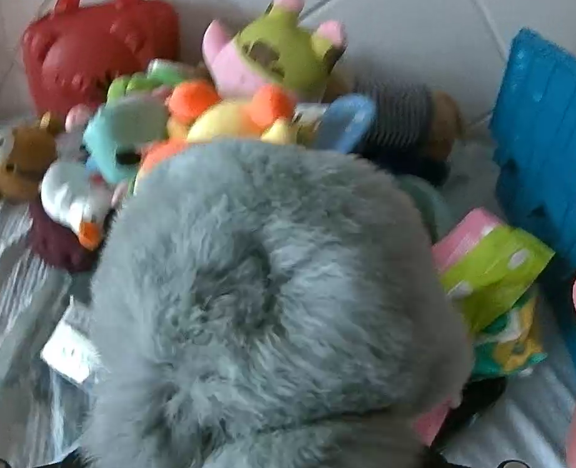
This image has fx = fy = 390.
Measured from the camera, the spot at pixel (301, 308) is 7.0 cm away.
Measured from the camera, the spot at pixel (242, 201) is 8.0 cm away.
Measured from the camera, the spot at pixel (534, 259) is 32.5 cm away.
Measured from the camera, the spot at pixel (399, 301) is 7.4 cm away.
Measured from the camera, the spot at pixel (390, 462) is 6.2 cm away.
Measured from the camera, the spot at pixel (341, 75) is 62.3 cm away.
